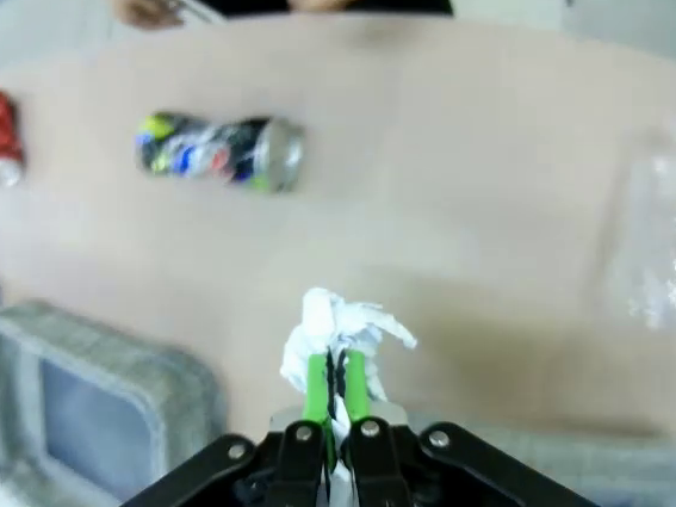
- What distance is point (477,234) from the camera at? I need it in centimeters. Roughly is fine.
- 27 centimeters from the camera.
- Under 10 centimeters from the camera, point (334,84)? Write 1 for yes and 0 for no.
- 0
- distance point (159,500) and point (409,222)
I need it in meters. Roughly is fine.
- My estimate is 0.23 meters.
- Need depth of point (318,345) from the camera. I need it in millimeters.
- Somewhere near 143 millimeters.
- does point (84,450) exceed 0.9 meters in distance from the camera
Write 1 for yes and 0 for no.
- 0
